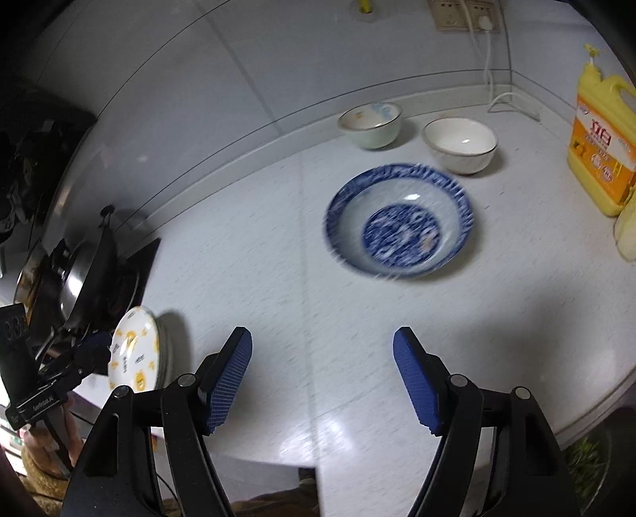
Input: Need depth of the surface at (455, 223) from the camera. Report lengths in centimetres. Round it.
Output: 25 cm.
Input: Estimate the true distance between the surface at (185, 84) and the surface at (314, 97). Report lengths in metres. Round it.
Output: 0.26 m.
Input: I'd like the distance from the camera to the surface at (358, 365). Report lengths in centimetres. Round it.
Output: 23 cm.
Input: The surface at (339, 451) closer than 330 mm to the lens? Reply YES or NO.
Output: YES.
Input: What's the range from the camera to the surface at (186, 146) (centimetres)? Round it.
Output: 44 cm.
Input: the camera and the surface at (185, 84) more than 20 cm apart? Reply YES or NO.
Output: YES.
